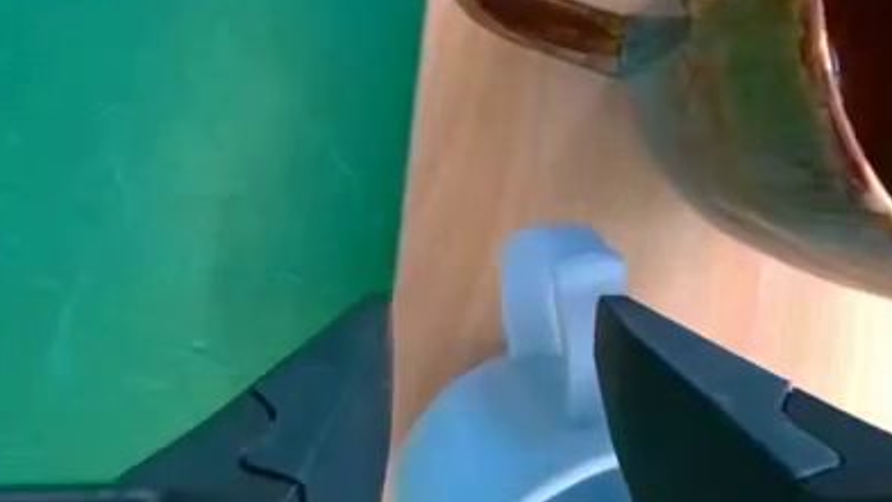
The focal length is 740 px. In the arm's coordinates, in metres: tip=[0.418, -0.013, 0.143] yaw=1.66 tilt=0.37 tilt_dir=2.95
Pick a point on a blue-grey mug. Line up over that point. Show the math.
Blue-grey mug: pixel (502, 491)
Spot straight below the gripper: (445, 266)
Error right in the picture ≈ 0.002 m
Error up in the picture ≈ -0.033 m
Picture right, in the arm's axes = (cos(yaw), sin(yaw)) = (cos(1.66), sin(1.66)) = (-0.089, 0.996)
Picture up, in the arm's axes = (-sin(yaw), cos(yaw)) = (-0.996, -0.089)
Move = error right * picture right + error up * picture up = 0.002 * (-0.089, 0.996) + (-0.033) * (-0.996, -0.089) = (0.033, 0.005) m
Target = tip + move = (0.418, -0.013) + (0.033, 0.005) = (0.451, -0.008) m
Length of the move = sqrt(0.033^2 + 0.005^2) = 0.033 m
Lined up before the move (within 0.02 m)? 0.033 >= 0.02, so no
